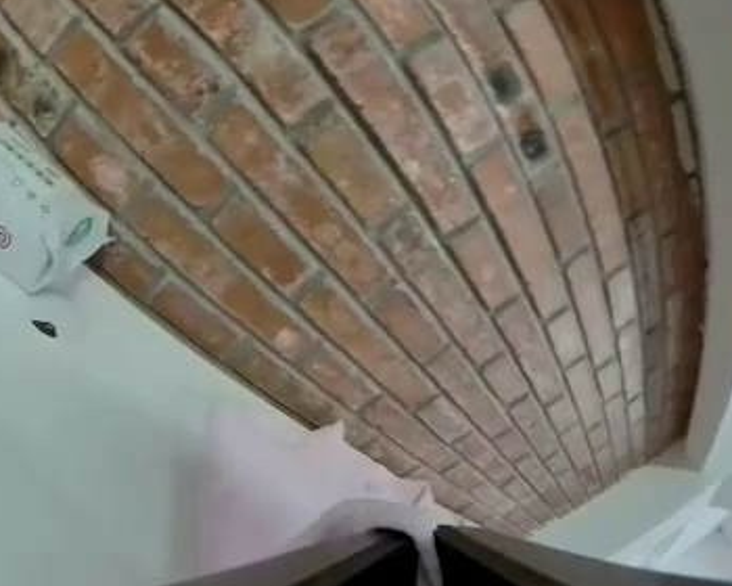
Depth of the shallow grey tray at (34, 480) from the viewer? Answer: No shallow grey tray in view, so I can't say.
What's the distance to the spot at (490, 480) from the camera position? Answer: about 55.5 centimetres
